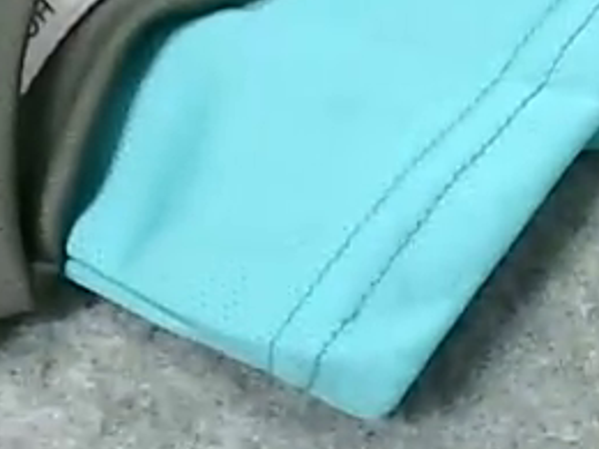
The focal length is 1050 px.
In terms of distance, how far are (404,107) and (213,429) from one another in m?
0.06

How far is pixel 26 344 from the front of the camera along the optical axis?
0.559ft

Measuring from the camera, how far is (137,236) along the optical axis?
0.16 meters

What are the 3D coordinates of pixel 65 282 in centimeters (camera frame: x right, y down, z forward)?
(-3.8, 0.9, 17.3)

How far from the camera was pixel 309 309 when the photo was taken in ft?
0.49

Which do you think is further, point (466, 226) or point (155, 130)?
point (155, 130)

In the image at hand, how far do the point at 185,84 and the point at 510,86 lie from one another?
0.05m

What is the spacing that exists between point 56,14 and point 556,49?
3.11 inches

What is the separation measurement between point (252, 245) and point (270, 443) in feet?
0.10

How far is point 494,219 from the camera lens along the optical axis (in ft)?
0.49

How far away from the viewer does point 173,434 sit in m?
0.16

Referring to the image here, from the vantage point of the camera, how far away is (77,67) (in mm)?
173

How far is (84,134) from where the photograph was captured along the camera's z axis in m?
0.17

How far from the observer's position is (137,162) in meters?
0.17

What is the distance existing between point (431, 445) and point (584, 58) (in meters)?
0.06

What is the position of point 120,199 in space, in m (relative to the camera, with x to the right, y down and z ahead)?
(-0.028, -0.004, 0.168)

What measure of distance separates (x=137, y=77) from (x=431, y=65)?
47 millimetres

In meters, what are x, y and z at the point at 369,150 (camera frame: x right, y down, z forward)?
(0.011, -0.011, 0.160)

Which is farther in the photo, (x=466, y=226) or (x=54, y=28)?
(x=54, y=28)

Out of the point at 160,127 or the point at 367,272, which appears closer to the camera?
the point at 367,272

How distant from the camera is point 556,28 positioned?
0.17 metres
